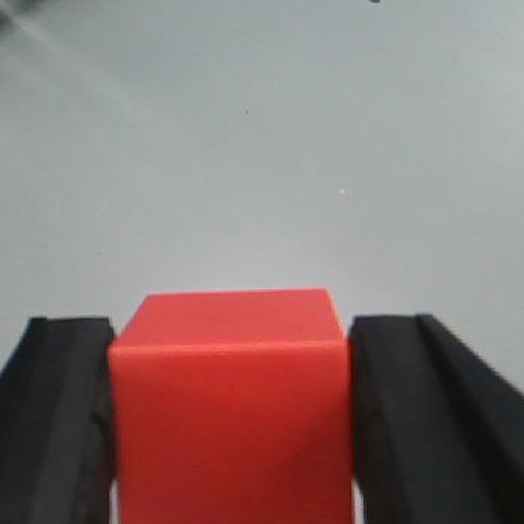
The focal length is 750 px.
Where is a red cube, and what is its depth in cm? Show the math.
Location: (230, 382)
Opposite edges: (119, 427), (349, 420)
Apparent size = √((349 - 119)² + (427 - 420)²) = 230 px
True size ≈ 3.3 cm
Distance from the camera = focal length × true size / apparent size = 750 × 3.3 / 230 = 10.8 cm
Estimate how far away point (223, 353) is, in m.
0.105
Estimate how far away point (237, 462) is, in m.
0.108
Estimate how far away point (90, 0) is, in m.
1.604
